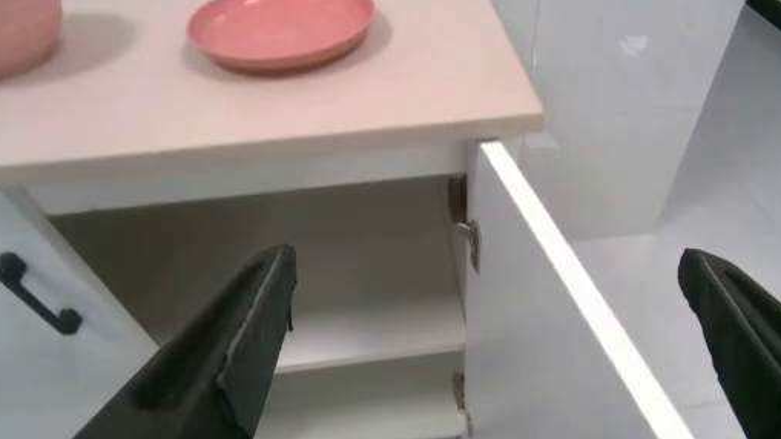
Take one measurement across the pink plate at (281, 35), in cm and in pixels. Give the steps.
Real size: about 15.1 cm
Opposite edges: (189, 35), (362, 35)
Size in pixels = 362 - 189 = 173 px
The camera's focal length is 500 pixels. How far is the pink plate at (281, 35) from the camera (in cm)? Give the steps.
Distance = focal length * real size / size in pixels = 500 * 15.1 / 173 = 43.6 cm
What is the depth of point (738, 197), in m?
1.412
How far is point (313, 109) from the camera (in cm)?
39.7
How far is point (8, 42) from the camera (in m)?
0.419
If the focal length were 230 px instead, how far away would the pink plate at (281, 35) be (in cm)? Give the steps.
Distance = focal length * real size / size in pixels = 230 * 15.1 / 173 = 20.1 cm
